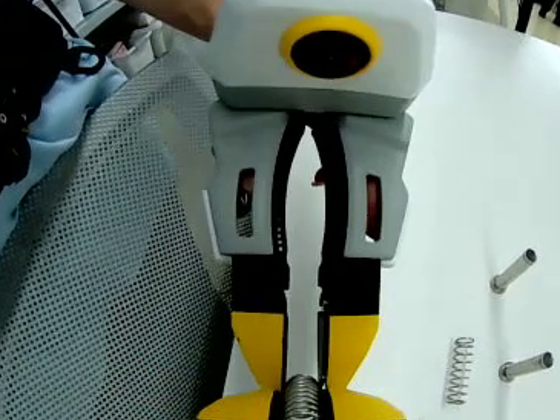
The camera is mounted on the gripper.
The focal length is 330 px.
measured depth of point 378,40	3.0 inches
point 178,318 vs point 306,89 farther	point 178,318
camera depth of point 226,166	5.0 inches
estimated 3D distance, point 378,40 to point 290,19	0.9 inches
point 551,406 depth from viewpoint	6.2 inches
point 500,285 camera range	8.6 inches
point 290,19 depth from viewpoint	2.9 inches
